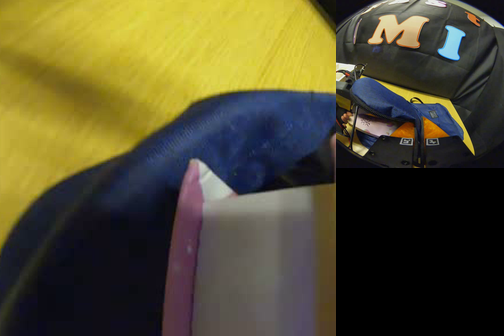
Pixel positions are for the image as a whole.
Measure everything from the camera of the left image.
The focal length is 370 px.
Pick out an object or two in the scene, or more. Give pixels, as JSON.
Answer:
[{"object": "open blue schoolbag", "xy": [256, 131]}]

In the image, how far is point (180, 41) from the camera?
0.634ft

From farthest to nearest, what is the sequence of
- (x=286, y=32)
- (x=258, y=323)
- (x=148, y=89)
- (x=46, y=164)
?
1. (x=286, y=32)
2. (x=148, y=89)
3. (x=46, y=164)
4. (x=258, y=323)

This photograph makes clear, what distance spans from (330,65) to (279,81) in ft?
0.34

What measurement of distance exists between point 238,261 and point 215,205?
1.3 cm

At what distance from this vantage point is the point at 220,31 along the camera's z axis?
218 mm

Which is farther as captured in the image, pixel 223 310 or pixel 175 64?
pixel 175 64

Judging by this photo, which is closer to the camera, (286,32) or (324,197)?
(324,197)

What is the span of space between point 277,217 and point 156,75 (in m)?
0.14

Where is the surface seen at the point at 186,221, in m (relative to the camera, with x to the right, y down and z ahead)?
(0.003, 0.010, 0.063)

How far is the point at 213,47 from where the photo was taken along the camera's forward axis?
0.21m

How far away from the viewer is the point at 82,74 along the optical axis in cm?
15.2

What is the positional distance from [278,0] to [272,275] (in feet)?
0.97

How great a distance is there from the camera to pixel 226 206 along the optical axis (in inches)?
2.48

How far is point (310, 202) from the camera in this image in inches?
2.10

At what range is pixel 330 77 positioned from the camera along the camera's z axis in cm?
30.7

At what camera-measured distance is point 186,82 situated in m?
0.19

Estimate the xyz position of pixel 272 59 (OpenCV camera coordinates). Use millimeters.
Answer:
(66, -90, 248)
